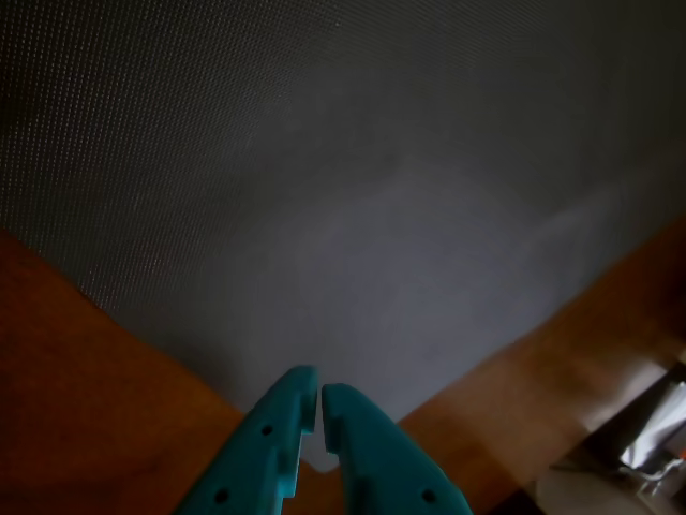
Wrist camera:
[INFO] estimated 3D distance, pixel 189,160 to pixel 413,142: 3 inches
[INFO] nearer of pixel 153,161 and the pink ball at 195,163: no pink ball in view
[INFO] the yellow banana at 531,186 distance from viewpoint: not visible
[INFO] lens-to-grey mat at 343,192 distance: 7 inches
